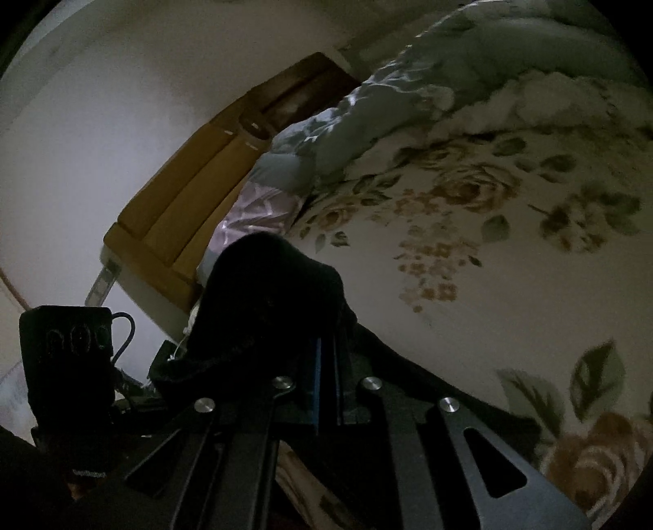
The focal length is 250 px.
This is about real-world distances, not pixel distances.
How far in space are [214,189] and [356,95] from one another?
0.733 m

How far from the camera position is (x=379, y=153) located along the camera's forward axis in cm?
56.9

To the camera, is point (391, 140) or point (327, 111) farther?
point (327, 111)

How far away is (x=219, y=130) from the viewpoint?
1034 millimetres

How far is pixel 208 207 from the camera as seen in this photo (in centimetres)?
102.0

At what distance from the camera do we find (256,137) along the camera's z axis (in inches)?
44.20

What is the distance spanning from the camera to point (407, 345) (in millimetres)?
257

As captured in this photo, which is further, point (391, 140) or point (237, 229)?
point (237, 229)

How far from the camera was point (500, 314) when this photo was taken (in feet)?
0.647

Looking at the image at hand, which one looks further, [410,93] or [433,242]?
[410,93]

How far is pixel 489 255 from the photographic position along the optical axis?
24.9 cm

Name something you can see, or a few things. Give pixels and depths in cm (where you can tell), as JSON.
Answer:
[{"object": "tan padded headboard", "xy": [183, 204], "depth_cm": 96.9}, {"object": "pants", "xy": [269, 293]}, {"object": "lilac pillow", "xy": [253, 212], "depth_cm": 86.7}, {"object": "pale wall", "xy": [81, 122]}]

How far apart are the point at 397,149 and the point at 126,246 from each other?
1.102 metres

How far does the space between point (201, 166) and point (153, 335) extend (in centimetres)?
83.4

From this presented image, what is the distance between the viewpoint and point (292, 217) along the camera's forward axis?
2.723ft

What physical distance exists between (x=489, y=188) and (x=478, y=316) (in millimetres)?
217

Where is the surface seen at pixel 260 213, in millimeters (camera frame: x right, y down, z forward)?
(-225, -200, 850)

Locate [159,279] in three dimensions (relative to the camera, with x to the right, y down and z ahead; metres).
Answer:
(-0.717, 0.044, 0.927)
